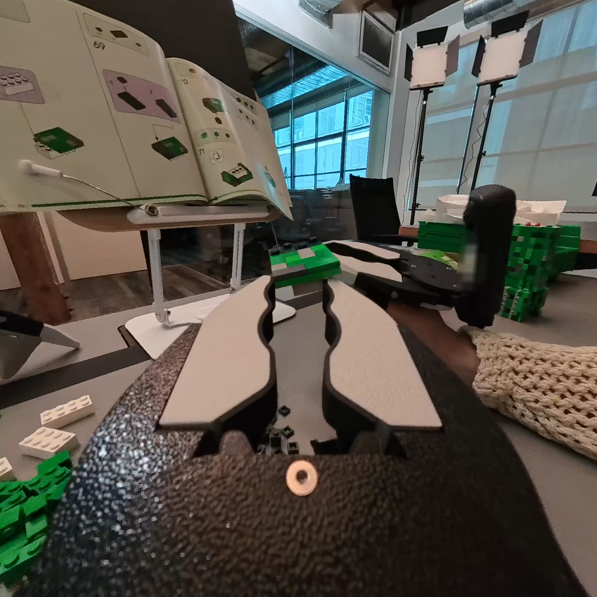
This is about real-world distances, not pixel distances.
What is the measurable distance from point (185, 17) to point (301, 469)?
0.510 meters

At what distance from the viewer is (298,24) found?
257.8 cm

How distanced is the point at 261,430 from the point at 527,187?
14.924 feet

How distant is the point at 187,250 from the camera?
3.885m

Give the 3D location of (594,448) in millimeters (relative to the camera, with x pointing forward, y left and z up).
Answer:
(182, -206, -105)

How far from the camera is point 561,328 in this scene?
0.393 metres

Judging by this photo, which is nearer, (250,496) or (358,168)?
(250,496)

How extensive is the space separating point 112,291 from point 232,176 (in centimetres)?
289.9

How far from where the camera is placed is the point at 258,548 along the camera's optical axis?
41 millimetres

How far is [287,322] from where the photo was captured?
0.406 metres

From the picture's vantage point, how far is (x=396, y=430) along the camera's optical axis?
0.204ft

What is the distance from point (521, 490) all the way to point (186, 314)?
42.7 centimetres

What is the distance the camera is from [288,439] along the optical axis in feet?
0.670

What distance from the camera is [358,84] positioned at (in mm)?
4080

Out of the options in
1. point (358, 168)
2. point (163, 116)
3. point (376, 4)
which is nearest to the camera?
point (163, 116)

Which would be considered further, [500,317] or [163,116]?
[500,317]

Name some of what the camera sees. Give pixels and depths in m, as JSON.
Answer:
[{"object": "instruction booklet", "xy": [124, 123], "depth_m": 0.255}, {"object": "green-and-grey assembly", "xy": [304, 264], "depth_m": 0.123}]

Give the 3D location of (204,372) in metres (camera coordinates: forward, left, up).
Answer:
(0.075, 0.028, -0.022)
